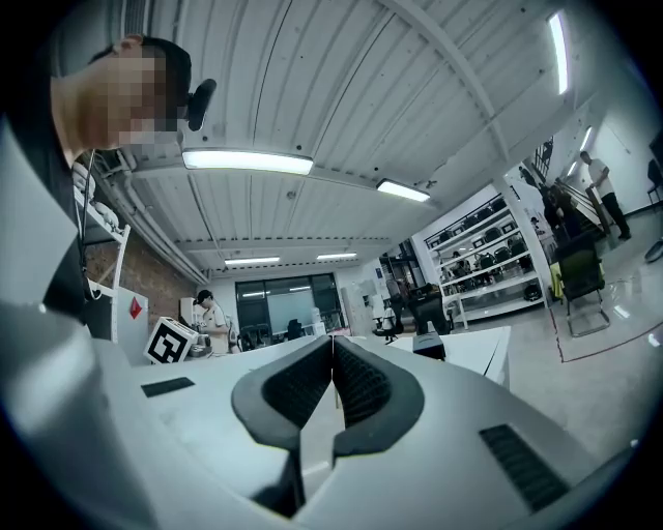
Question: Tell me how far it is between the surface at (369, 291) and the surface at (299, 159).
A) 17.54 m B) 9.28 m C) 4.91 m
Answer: C) 4.91 m

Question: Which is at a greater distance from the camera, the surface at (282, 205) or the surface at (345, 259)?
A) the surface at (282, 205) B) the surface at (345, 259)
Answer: B) the surface at (345, 259)

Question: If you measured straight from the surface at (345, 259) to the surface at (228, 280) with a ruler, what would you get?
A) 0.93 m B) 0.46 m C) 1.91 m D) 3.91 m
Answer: D) 3.91 m

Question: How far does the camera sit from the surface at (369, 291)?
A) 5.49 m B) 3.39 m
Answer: A) 5.49 m

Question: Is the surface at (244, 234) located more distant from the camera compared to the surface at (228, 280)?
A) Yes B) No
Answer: B) No

